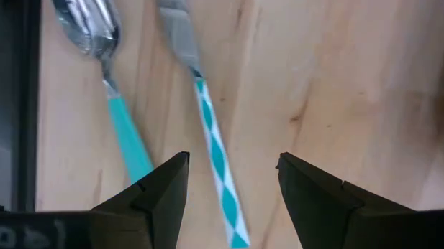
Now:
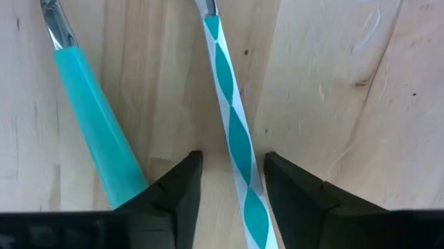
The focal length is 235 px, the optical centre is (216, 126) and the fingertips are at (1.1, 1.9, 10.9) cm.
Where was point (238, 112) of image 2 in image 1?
[216, 137]
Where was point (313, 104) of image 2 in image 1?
[266, 131]
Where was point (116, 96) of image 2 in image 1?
[142, 124]
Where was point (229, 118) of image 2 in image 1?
[210, 140]
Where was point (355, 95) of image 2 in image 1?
[292, 125]
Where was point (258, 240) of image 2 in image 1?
[230, 220]
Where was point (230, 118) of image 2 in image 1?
[211, 140]
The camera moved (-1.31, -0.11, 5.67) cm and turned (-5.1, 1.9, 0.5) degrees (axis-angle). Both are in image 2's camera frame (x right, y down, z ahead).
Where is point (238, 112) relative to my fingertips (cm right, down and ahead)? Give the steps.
Match in image 1: (216, 137)
Lens distortion: small
Without the rotation = (216, 137) rotated by (5.1, -1.9, -0.5) degrees = (208, 116)
Shift in x = 208 - 238 = -30 px
Pixels from centre = 208 - 216 = -8 px
Depth = (focal length * move right - pixels from centre * move ahead) / shift = (235 * (-1.31) - (-8) * 5.67) / (-30) = (-307.85 - (-45.36)) / (-30) = -262.49 / (-30) = 8.7 cm
Right of the camera = (x - centre x) * depth / focal length = (238 - 216) * 8.7 / 235 = 0.8 cm
Down from the camera = (y - centre y) * depth / focal length = (112 - 126) * 8.7 / 235 = -0.5 cm
From the fingertips = (right, down, depth) - fingertips = (0.8, -0.5, 8.7) - (1.1, 1.9, 10.9) = (-0.3, -2.4, -2.2) cm
Between the fingers? no
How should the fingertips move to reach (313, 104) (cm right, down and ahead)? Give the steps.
Match in image 1: (266, 131)
Lens distortion: small
Without the rotation = (266, 131) rotated by (5.1, -1.9, -0.5) degrees = (258, 110)
Shift in x = 258 - 313 = -55 px
Pixels from centre = 258 - 216 = 42 px
Depth = (focal length * move right - pixels from centre * move ahead) / shift = (235 * (-1.31) - 42 * 5.67) / (-55) = (-307.85 - 238.14) / (-55) = -545.99 / (-55) = 9.9 cm
Right of the camera = (x - centre x) * depth / focal length = (313 - 216) * 9.9 / 235 = 4.1 cm
Down from the camera = (y - centre y) * depth / focal length = (104 - 126) * 9.9 / 235 = -0.9 cm
From the fingertips = (right, down, depth) - fingertips = (4.1, -0.9, 9.9) - (1.1, 1.9, 10.9) = (3.0, -2.8, -1.0) cm
Between the fingers? no
